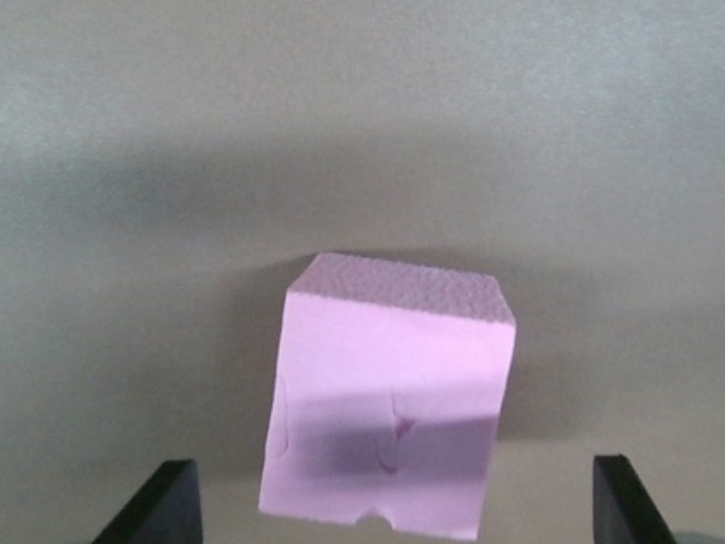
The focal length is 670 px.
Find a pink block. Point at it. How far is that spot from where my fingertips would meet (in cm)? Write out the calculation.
Where the fingertips would meet: at (398, 465), depth ≈ 16.4 cm
Pink block: at (394, 356), depth ≈ 17.6 cm
Ahead = object depth - fingertip depth = 17.6 - 16.4 = 1.2 cm
Right of the fingertips ≈ -0.2 cm
Down from the fingertips ≈ -2.4 cm
Total distance = √(ahead² + right² + down²) = √(1.2² + (-0.2)² + (-2.4)²) = 2.7 cm
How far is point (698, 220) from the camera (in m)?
0.227
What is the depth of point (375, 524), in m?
0.241
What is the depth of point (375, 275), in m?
0.202
